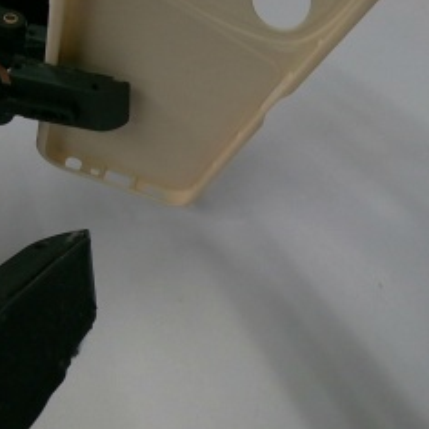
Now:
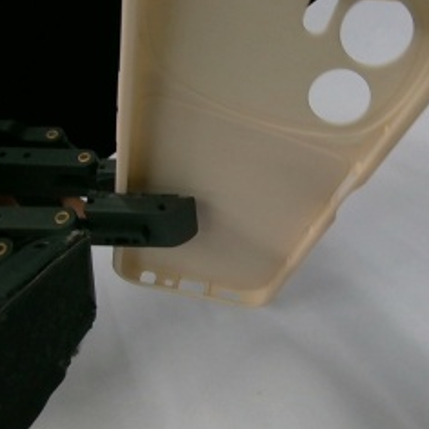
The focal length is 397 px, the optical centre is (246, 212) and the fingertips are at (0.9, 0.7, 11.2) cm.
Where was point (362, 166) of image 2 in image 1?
[293, 76]
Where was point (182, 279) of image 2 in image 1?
[109, 170]
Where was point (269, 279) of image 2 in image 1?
[194, 180]
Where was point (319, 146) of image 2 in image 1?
[254, 52]
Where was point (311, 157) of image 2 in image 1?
[246, 63]
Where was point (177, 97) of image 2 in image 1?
out of view
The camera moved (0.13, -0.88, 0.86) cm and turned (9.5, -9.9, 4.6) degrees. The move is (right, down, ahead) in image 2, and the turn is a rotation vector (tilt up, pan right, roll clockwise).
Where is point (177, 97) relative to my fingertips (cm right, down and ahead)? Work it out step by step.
Same point in image 1: out of view, so can't triangulate
Estimated depth ≈ 12.6 cm
Right of the camera = (x - centre x) × depth / focal length = (177 - 246) × 12.6 / 397 = -2.2 cm
Down from the camera = (y - centre y) × depth / focal length = (97 - 212) × 12.6 / 397 = -3.6 cm
From the fingertips = (right, down, depth) - fingertips = (-2.2, -3.6, 12.6) - (0.9, 0.7, 11.2) = (-3.1, -4.3, 1.4) cm
Is that point where the fingertips would close? no
